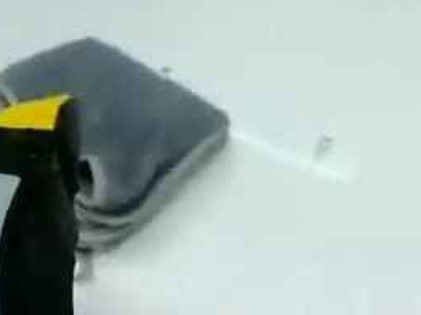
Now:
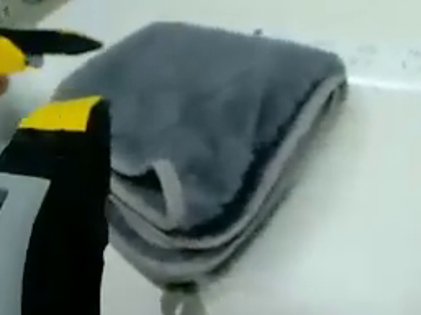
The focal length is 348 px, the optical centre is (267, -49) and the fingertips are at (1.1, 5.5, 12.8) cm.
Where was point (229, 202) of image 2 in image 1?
[134, 197]
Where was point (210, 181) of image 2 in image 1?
[125, 180]
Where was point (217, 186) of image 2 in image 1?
[129, 184]
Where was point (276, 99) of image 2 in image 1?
[176, 132]
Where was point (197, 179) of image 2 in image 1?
[117, 177]
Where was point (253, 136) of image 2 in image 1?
[158, 155]
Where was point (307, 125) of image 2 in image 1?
[195, 158]
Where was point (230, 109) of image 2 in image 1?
[144, 129]
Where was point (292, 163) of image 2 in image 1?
[180, 181]
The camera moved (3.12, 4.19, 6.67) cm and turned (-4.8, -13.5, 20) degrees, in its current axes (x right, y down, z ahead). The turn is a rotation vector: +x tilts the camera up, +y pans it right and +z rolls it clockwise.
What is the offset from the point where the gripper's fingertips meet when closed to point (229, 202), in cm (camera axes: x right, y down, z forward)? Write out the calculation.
Match in image 1: (134, 197)
Lens distortion: too large to triangulate
Estimated depth ≈ 13.1 cm
Right of the camera ≈ -1.8 cm
Down from the camera ≈ 11.7 cm
From the fingertips = (right, down, depth) - fingertips = (-1.8, 11.7, 13.1) - (1.1, 5.5, 12.8) = (-2.9, 6.2, 0.3) cm
Would closing now pinch that exact spot? no
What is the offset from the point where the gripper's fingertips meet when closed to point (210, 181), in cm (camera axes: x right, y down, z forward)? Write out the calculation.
Match in image 1: (125, 180)
Lens distortion: too large to triangulate
Estimated depth ≈ 13.7 cm
Right of the camera ≈ -2.7 cm
Down from the camera ≈ 10.9 cm
From the fingertips = (right, down, depth) - fingertips = (-2.7, 10.9, 13.7) - (1.1, 5.5, 12.8) = (-3.8, 5.4, 0.9) cm
Would closing now pinch that exact spot? no
